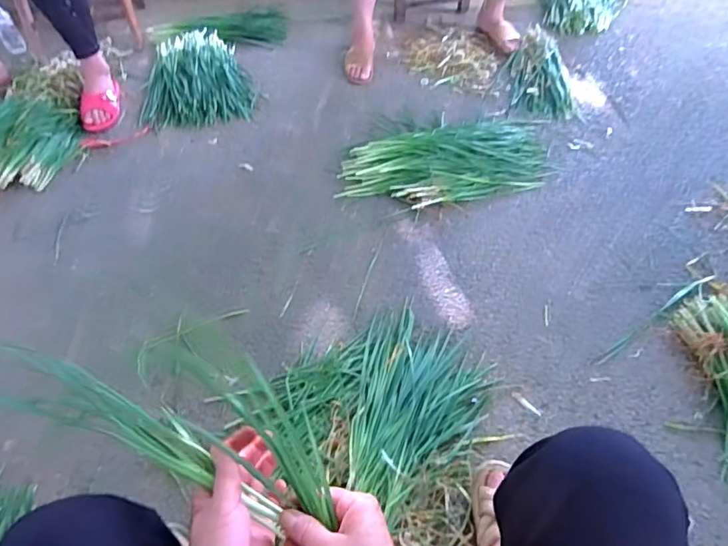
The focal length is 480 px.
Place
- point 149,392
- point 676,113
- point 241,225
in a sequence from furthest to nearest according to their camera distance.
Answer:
point 676,113 > point 241,225 > point 149,392

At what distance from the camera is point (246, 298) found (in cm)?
102.9

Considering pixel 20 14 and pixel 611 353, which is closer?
pixel 611 353

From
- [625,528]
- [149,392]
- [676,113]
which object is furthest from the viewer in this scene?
[676,113]

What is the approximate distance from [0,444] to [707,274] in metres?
1.43

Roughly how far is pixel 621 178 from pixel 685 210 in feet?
0.54

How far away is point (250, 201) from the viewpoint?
1203 mm

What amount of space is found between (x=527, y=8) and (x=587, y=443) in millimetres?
1882

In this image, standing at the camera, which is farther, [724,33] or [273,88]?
[724,33]

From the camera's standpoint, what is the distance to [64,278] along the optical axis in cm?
107.1

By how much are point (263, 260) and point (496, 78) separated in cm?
96.8

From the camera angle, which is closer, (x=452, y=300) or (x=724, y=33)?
(x=452, y=300)

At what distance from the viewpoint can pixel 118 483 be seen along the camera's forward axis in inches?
31.91

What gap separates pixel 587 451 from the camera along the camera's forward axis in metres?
0.38

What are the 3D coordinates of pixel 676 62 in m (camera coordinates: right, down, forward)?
(1.051, -0.708, 1.624)

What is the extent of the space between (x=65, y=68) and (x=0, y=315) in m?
0.91

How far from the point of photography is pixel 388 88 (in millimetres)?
1504

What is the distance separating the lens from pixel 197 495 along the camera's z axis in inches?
15.94

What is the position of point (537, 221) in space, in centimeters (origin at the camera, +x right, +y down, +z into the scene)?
(41.4, -12.3, 115.3)

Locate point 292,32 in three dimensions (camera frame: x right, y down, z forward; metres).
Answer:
(-0.253, -0.848, 1.706)

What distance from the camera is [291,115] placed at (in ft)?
4.65

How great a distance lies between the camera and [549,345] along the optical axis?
957 mm

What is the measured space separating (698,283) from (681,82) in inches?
33.57
